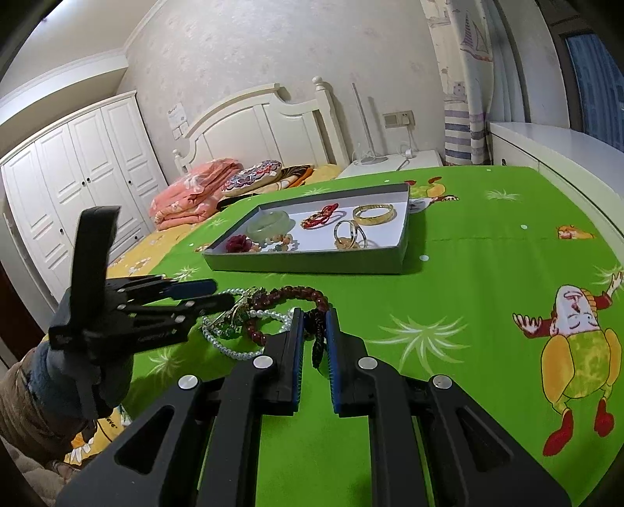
the surface at (276, 273) camera distance (centimetres): 29.5
closer: the surface at (391, 130) or the surface at (218, 332): surface at (218, 332)
lens-to-surface at (392, 69) distance (centimetres): 94.4
depth reading for the surface at (158, 201) (centimetres): 153.1
further back: the surface at (438, 334) or the surface at (516, 207): surface at (516, 207)
estimated 3D distance, the surface at (391, 130) to the surface at (516, 207) (centimetres): 114.6
